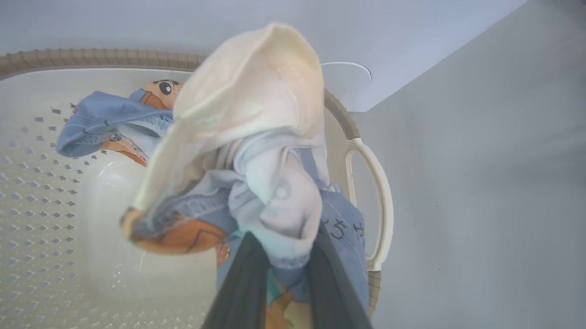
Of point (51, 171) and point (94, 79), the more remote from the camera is point (51, 171).
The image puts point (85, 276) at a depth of 8.0 inches.
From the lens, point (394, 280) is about 12.9 inches away.
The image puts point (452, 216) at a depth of 15.4 inches.
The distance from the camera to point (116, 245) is 8.9 inches.
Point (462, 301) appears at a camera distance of 13.8 inches.
